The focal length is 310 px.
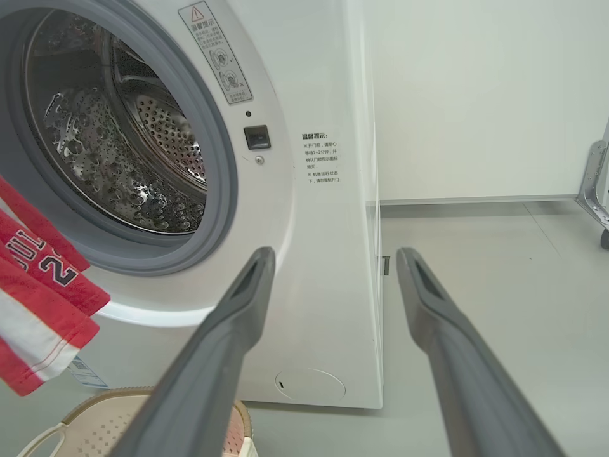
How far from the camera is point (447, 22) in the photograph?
65.0cm

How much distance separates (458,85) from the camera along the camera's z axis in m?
0.714

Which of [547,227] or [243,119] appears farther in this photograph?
[547,227]

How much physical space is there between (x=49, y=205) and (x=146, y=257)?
140 mm

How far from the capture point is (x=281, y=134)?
10.53 inches

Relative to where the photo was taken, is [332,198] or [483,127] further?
[483,127]

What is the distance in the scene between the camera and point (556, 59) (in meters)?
0.637

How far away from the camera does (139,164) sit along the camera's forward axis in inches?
25.64

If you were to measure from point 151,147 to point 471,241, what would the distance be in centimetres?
81.1

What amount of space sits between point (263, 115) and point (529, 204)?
0.984m

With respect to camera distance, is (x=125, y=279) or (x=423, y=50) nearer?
(x=125, y=279)

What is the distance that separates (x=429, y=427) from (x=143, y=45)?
579mm

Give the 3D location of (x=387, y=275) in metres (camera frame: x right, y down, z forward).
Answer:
(0.200, 0.114, 0.740)

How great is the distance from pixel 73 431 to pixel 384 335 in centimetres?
50.6

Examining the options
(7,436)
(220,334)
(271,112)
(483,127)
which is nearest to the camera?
(220,334)

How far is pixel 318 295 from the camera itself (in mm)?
346

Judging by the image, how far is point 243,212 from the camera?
1.064ft

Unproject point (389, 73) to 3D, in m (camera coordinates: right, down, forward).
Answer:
(0.205, -0.372, 0.736)

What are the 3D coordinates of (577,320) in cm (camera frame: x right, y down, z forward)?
(52.4, 17.7, 55.8)

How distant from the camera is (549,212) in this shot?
86.4 centimetres

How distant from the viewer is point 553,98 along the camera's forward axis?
68.1 centimetres

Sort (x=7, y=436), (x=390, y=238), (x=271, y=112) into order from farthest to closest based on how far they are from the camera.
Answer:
(x=390, y=238), (x=7, y=436), (x=271, y=112)

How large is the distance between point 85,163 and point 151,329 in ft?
0.943
